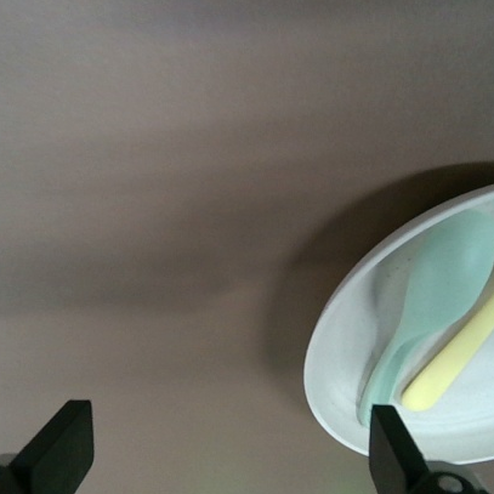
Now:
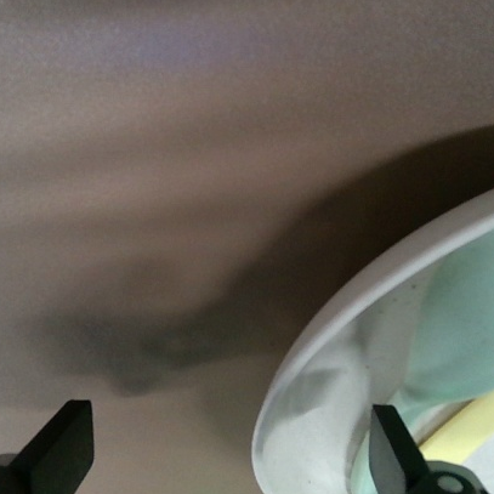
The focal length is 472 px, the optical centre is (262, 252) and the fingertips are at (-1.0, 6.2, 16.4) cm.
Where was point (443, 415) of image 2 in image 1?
[426, 359]
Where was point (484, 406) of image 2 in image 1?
[453, 346]
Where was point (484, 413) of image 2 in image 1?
[453, 353]
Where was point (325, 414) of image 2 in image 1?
[346, 353]
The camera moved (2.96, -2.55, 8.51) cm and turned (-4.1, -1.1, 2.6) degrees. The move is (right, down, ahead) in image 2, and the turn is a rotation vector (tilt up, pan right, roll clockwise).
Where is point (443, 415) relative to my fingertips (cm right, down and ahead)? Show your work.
Match in image 1: (426, 359)
Lens distortion: small
Without the rotation = (426, 359) rotated by (4.1, 1.1, -2.6) degrees = (438, 317)
Shift in y = 317 - 415 = -98 px
Pixels from centre = 317 - 252 = 65 px
Depth = (focal length * move down - pixels from centre * move ahead) / shift = (472 * (-2.55) - 65 * 8.51) / (-98) = (-1203.6 - 553.15) / (-98) = -1756.75 / (-98) = 17.9 cm
Right of the camera = (x - centre x) * depth / focal length = (443 - 262) * 17.9 / 472 = 6.9 cm
Down from the camera = (y - centre y) * depth / focal length = (415 - 252) * 17.9 / 472 = 6.2 cm
Offset = (right, down, depth) - fingertips = (6.9, 6.2, 17.9) - (-1.0, 6.2, 16.4) = (7.9, 0.0, 1.5) cm
Is that point where the fingertips would close? no
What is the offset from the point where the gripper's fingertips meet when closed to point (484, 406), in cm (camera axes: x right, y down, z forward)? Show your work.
Match in image 1: (453, 346)
Lens distortion: small
Without the rotation = (453, 346) rotated by (4.1, 1.1, -2.6) degrees = (465, 303)
Shift in y = 303 - 406 = -103 px
Pixels from centre = 303 - 252 = 51 px
Depth = (focal length * move down - pixels from centre * move ahead) / shift = (472 * (-2.55) - 51 * 8.51) / (-103) = (-1203.6 - 434.01) / (-103) = -1637.61 / (-103) = 15.9 cm
Right of the camera = (x - centre x) * depth / focal length = (484 - 262) * 15.9 / 472 = 7.5 cm
Down from the camera = (y - centre y) * depth / focal length = (406 - 252) * 15.9 / 472 = 5.2 cm
Offset = (right, down, depth) - fingertips = (7.5, 5.2, 15.9) - (-1.0, 6.2, 16.4) = (8.5, -1.0, -0.5) cm
Is that point where the fingertips would close? no
